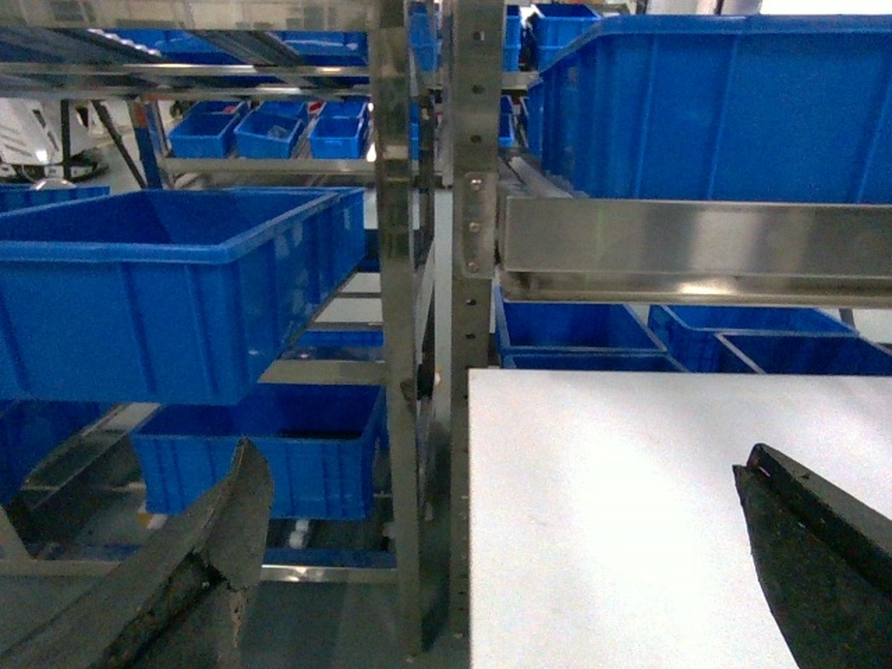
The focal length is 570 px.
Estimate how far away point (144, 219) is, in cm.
91.9
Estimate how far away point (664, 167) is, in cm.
51.6
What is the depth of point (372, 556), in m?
1.084
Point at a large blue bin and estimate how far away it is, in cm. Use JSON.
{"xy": [686, 328], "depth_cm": 134.8}
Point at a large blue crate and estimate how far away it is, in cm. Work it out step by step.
Position in the image: (326, 481)
Edges: (135, 449), (373, 453)
Span in pixels = √((373 - 135)² + (453 - 449)²) = 238 px
Real span ≈ 41.8 cm
Depth = focal length × real span / span in pixels = 570 × 41.8 / 238 = 100.1 cm
